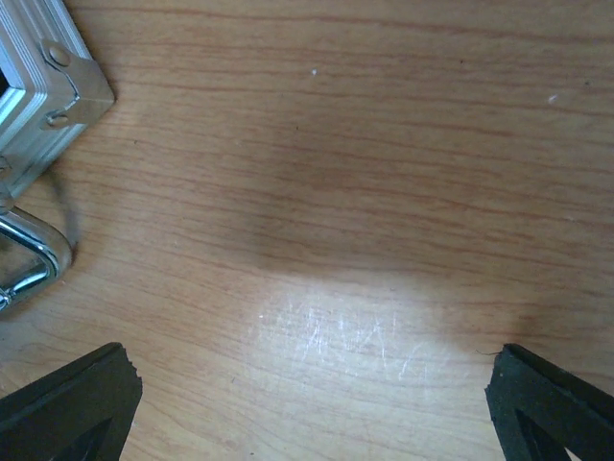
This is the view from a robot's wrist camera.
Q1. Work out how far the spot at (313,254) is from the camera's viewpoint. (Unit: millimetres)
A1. 116 mm

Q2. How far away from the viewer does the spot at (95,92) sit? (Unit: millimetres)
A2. 123 mm

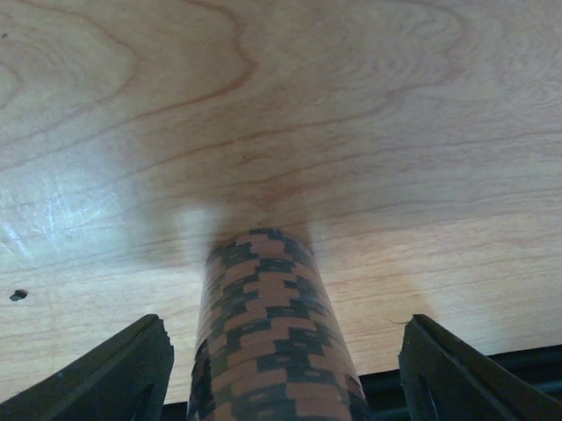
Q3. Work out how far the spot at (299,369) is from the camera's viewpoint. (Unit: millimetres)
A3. 66 mm

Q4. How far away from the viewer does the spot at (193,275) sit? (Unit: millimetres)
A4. 118 mm

